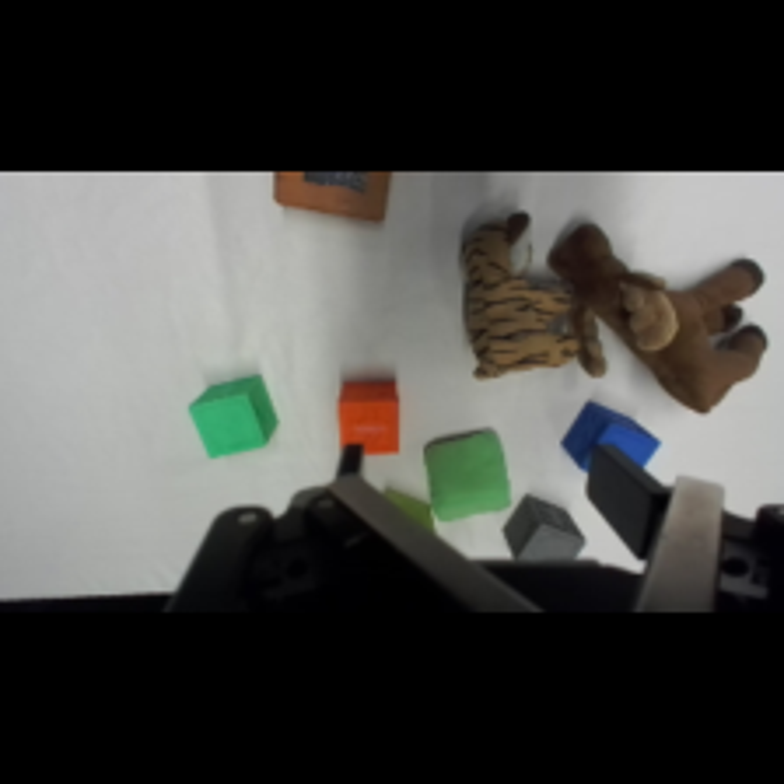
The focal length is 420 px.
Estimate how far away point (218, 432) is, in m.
0.389
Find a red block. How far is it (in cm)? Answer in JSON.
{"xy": [369, 411], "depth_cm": 37.8}
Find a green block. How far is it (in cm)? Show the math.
Position in the image: (232, 418)
Edges: (224, 387), (245, 450)
Span in the image = √((245 − 224)² + (450 − 387)²) = 66 px
True span ≈ 6.2 cm
Distance = focal length × true span / span in the image = 420 × 6.2 / 66 = 39.5 cm
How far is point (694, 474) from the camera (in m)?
0.474
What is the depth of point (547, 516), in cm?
44.5
